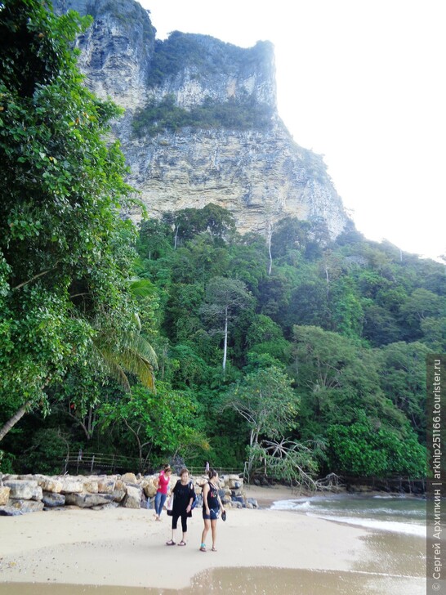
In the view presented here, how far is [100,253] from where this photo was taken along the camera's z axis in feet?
17.5

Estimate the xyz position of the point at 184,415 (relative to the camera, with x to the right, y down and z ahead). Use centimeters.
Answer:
(-141, 430, 1291)

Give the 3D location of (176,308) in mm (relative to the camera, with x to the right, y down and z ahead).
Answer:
(-3308, 790, 25391)

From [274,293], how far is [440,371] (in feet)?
43.4

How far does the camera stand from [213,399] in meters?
19.4

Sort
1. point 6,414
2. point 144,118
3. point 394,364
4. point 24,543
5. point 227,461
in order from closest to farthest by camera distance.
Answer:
point 24,543, point 6,414, point 227,461, point 394,364, point 144,118

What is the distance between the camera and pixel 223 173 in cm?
4591

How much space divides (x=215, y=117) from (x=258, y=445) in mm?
45133

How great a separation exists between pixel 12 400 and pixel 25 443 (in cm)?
375

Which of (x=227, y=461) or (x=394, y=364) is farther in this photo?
(x=394, y=364)

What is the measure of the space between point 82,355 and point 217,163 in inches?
1751

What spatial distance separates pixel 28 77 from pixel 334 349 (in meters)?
19.8

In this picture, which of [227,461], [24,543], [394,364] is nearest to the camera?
[24,543]

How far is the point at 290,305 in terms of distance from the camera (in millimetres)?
28875

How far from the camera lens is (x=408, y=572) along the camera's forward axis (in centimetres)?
467

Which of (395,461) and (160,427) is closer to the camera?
(160,427)

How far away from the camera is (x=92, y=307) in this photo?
20.5 ft

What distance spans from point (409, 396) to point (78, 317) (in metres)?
21.0

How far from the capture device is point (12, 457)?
12.6m

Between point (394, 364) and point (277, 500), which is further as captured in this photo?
point (394, 364)

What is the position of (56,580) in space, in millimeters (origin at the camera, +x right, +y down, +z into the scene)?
(-1506, 2564, 3209)

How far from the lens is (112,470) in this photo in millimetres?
13875

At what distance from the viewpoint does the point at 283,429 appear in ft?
53.5
